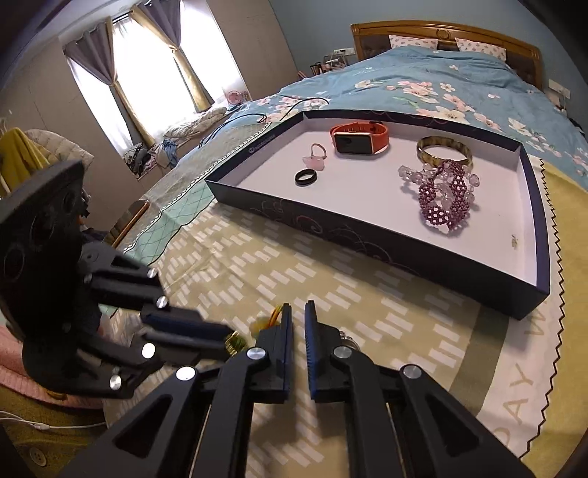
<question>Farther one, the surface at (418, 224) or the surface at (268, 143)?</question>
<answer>The surface at (268, 143).</answer>
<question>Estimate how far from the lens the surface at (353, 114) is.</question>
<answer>24.4 centimetres.</answer>
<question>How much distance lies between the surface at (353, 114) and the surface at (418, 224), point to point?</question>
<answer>19.0 centimetres.</answer>
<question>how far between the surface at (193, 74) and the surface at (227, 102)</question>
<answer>55.4 centimetres.</answer>
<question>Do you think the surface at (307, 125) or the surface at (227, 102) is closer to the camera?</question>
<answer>The surface at (307, 125).</answer>
